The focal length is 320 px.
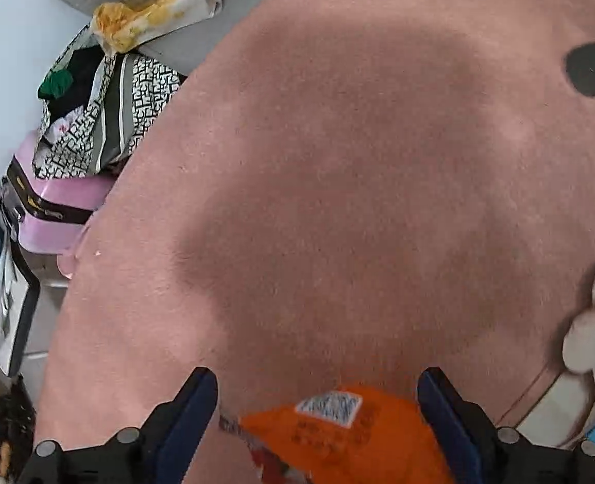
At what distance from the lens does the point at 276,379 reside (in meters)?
0.133

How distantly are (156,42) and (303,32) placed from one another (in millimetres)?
583

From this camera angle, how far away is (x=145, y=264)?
15.3 centimetres

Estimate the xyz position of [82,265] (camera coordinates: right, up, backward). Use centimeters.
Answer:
(-13.6, -1.0, -16.6)

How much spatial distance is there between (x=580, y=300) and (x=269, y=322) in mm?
151

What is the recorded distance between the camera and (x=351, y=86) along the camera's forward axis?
135mm

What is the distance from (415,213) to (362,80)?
6.8 centimetres

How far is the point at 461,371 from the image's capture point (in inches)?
4.53

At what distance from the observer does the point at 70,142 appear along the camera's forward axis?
0.544 meters

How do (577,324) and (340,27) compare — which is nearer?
(577,324)

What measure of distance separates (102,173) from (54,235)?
18.8 cm

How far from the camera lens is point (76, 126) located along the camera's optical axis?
0.544 m

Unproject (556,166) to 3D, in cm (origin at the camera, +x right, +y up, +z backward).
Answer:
(12.1, 4.2, -11.0)

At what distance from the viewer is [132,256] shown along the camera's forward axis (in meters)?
0.155

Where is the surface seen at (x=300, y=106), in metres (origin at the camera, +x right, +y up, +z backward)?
(0.001, 0.064, -0.139)

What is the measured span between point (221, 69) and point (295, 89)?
0.154 feet

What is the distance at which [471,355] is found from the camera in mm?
115

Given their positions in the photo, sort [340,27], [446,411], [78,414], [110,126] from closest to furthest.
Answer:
1. [446,411]
2. [340,27]
3. [78,414]
4. [110,126]

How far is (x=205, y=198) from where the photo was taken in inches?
5.77

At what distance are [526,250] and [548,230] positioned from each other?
17 millimetres

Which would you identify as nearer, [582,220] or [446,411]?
[446,411]

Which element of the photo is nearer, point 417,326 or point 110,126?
point 417,326

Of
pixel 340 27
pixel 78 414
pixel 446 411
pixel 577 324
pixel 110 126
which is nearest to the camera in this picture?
pixel 446 411
